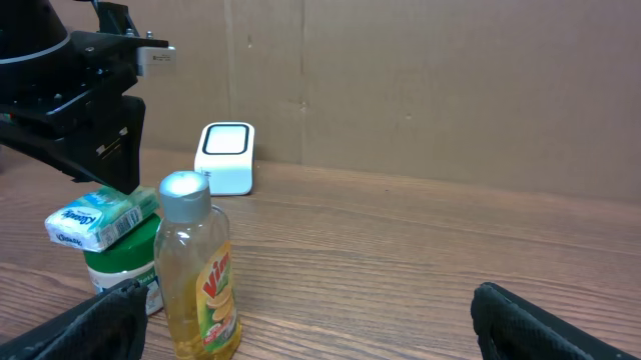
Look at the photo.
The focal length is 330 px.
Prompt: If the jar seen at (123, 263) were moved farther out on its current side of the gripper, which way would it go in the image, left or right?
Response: left

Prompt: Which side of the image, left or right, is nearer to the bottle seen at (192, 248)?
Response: left

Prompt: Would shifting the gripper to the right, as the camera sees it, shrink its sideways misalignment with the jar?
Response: no

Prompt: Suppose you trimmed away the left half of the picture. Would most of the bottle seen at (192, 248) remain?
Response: no

